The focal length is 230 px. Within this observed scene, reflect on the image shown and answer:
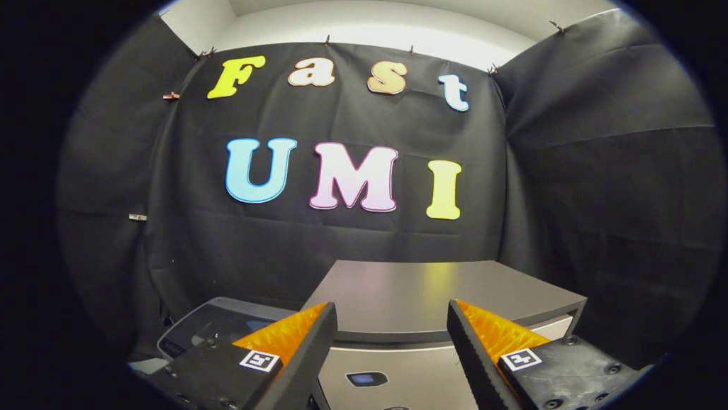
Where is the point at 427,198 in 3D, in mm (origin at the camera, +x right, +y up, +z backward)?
(89, 10, -320)

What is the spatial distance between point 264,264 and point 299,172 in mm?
150

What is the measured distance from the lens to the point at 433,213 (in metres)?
0.318

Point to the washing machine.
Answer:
[404,384]

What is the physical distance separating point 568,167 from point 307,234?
365mm

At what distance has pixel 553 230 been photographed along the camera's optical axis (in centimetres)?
24.2

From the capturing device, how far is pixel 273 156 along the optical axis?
304 mm

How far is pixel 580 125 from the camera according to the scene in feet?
0.589

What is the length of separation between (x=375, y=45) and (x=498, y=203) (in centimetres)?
41.2

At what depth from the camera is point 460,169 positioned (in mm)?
329

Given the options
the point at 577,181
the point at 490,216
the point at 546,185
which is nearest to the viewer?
the point at 577,181

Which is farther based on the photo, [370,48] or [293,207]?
[370,48]

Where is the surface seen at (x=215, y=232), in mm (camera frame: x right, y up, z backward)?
(-214, -42, -279)

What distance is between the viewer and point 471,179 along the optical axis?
32.7 cm

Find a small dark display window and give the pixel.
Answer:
(367,379)

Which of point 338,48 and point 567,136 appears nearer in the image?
point 567,136

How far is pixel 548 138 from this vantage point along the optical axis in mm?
243

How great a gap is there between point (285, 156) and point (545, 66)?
42.9 cm

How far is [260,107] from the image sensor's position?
12.26 inches
